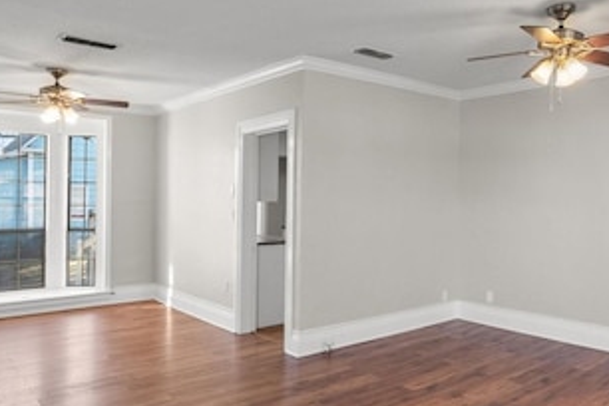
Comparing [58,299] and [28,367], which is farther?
[58,299]

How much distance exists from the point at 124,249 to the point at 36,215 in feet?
3.67

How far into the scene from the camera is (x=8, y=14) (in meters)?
4.18

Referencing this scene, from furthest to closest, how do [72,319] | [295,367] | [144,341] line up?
[72,319], [144,341], [295,367]

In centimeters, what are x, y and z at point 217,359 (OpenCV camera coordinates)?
(-71, 139, 502)

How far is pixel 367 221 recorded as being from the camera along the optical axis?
5.34 metres

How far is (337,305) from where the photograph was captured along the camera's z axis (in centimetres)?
512

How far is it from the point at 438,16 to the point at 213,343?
147 inches

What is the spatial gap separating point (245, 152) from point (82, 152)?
3.12 m

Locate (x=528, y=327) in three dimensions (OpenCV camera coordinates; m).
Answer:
(2.32, 1.29, 5.26)

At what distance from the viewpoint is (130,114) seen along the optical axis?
793cm

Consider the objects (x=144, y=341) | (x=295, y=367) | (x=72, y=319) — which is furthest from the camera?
(x=72, y=319)

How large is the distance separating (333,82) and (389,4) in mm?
1659

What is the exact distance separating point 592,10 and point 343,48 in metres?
1.99

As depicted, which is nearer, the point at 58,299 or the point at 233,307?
the point at 233,307

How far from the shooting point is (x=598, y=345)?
15.2 feet

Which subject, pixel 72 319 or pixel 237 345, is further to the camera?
pixel 72 319

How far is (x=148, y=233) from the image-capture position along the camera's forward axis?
809 cm

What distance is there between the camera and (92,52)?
5141 mm

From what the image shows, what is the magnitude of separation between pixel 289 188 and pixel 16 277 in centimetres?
445

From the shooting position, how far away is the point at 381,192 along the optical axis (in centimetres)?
543

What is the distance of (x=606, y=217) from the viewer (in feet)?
15.1

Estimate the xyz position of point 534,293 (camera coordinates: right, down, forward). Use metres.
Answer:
(2.37, 0.93, 5.23)
